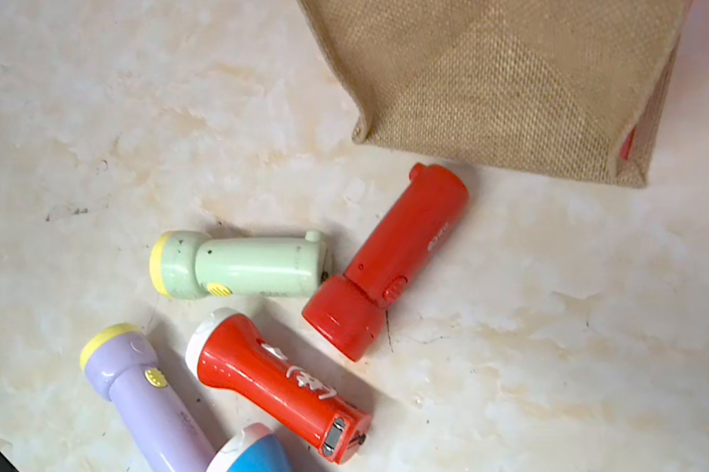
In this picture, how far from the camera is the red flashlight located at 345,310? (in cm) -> 29.5 cm
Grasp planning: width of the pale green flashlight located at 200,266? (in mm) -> 34 mm
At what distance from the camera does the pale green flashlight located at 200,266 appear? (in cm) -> 34.0 cm
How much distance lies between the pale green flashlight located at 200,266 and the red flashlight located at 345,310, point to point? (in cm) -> 11.0 cm
